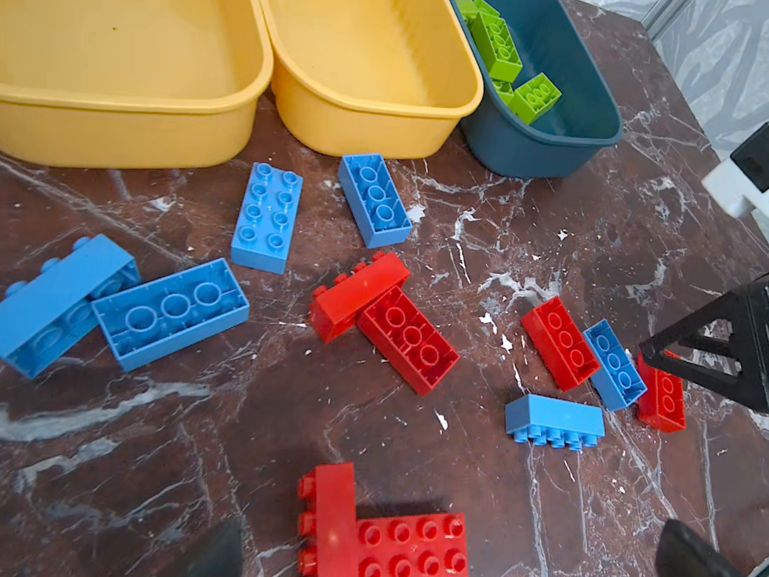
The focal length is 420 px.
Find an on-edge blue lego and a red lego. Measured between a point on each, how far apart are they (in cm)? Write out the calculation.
On-edge blue lego: at (41, 319), depth ≈ 18.9 cm
Red lego: at (397, 328), depth ≈ 27.6 cm
Offset in the image plane ≈ 14.9 cm
Depth offset = 27.6 - 18.9 = 8.7 cm
Total distance = √(offset in the image plane² + depth offset²) = √(14.9² + 8.7²) = 17.3 cm
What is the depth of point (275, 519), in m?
0.22
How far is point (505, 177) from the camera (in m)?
0.42
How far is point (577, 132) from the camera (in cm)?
46.6
